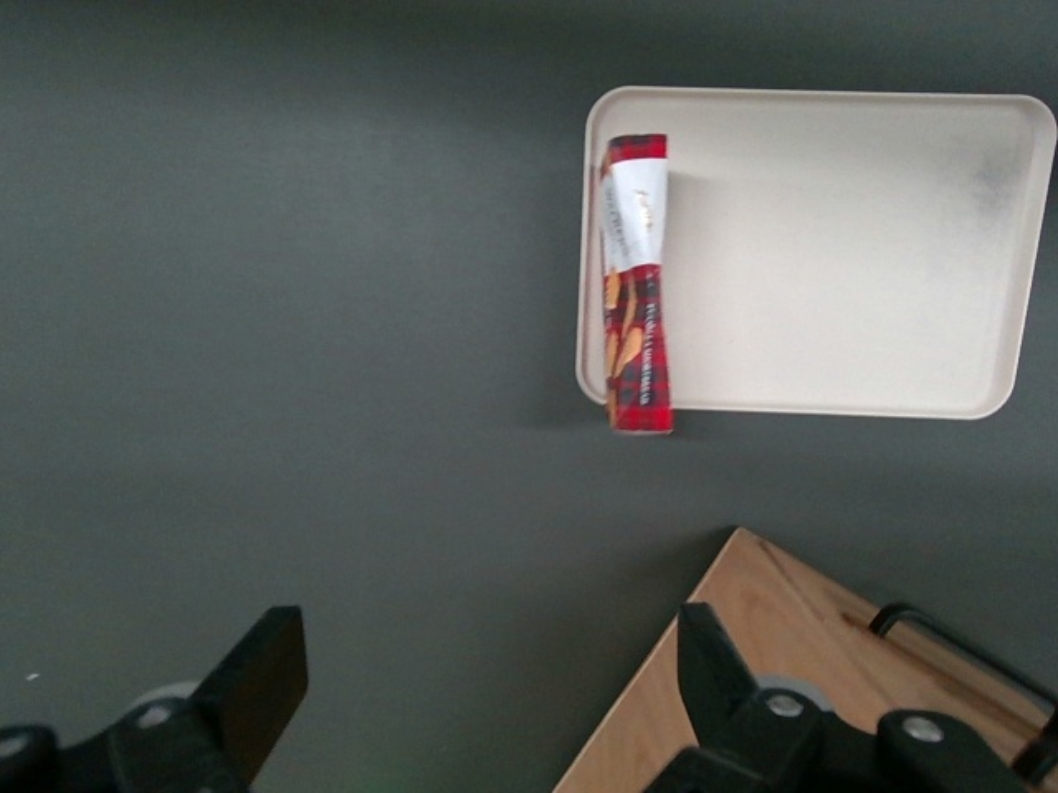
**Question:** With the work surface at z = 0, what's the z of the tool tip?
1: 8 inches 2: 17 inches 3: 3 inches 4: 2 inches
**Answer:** 2: 17 inches

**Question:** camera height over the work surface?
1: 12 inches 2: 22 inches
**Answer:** 2: 22 inches

